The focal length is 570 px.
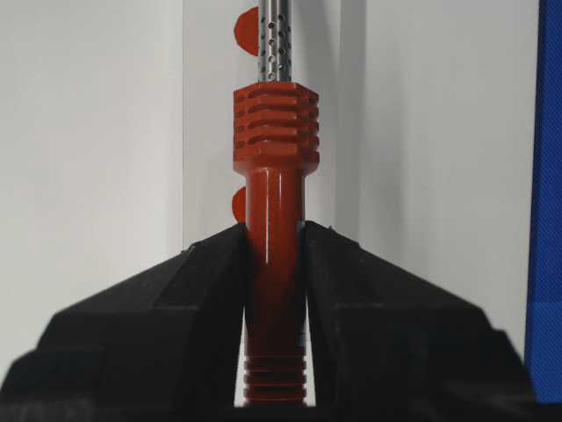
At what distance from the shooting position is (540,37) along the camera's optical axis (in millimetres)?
227

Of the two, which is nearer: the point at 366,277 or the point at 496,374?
the point at 496,374

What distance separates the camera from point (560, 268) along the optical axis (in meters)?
0.24

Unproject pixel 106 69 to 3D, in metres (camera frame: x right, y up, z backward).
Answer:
(-0.063, 0.055, -0.210)

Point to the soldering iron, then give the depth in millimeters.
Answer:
[274,132], 150 millimeters

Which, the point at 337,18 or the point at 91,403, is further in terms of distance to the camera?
the point at 337,18

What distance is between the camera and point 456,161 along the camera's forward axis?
22.5cm

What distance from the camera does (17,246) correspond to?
0.21 m

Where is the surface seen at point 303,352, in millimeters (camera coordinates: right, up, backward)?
(7, -35, -148)

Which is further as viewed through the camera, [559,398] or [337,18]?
[559,398]

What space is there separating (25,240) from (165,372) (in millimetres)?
164

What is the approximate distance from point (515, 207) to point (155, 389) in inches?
7.75

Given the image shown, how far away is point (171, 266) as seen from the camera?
0.11 meters

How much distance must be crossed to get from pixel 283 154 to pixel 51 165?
10.5 cm

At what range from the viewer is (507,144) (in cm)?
22.6

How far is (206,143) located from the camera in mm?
201

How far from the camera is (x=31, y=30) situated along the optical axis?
0.21 m
